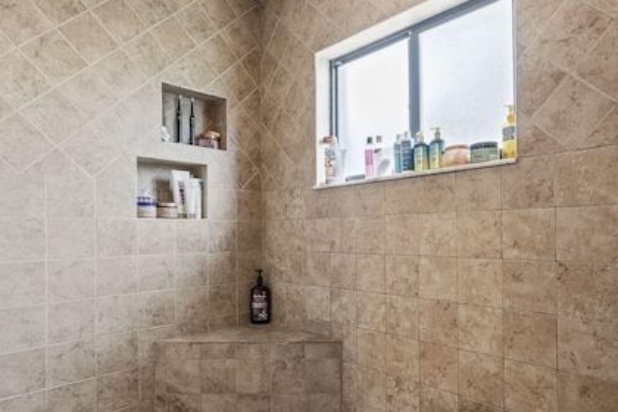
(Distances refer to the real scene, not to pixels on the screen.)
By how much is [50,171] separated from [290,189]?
1.06 m

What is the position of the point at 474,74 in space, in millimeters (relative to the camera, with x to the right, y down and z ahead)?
(682, -532, 1603)

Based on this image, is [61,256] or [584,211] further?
[61,256]

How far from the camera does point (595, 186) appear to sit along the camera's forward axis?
3.64ft

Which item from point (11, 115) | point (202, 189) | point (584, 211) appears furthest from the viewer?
point (202, 189)

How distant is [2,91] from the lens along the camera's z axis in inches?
67.3

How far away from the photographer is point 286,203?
7.39ft

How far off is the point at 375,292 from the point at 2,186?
1526 mm

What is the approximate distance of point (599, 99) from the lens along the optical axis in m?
1.12

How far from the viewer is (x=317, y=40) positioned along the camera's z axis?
6.98 feet

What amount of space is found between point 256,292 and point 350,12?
152 cm

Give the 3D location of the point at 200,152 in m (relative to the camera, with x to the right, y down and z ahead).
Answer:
(-0.56, -0.27, 2.22)

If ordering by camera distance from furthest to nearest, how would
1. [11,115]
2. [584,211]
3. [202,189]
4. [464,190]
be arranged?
[202,189] > [11,115] > [464,190] > [584,211]

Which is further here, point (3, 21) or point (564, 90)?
point (3, 21)

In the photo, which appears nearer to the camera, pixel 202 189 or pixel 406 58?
pixel 406 58

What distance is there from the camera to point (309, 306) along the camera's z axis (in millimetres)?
2042

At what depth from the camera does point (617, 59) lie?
43.0 inches

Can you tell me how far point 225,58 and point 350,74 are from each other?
711 mm

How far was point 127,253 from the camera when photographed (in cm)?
195

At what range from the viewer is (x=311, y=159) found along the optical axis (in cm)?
212

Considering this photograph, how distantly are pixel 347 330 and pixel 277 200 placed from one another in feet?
2.81

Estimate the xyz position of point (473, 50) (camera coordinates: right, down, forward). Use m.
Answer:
(0.68, -0.63, 1.61)

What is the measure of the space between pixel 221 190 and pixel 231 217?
0.16 metres
